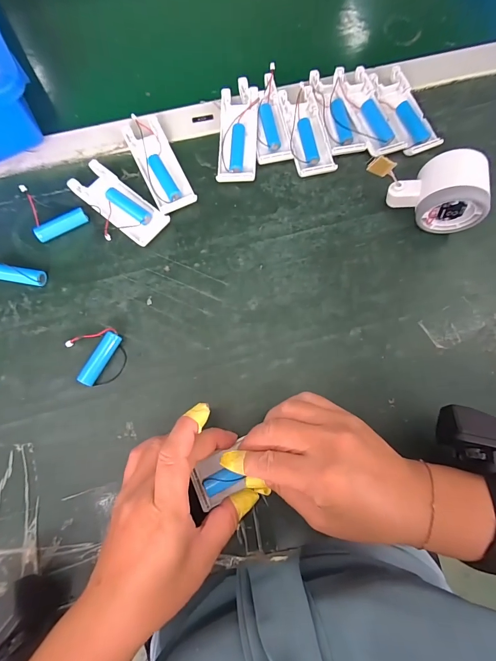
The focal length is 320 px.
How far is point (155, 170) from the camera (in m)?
0.319
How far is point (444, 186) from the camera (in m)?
0.284
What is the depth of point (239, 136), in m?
0.332
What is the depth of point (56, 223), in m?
0.310
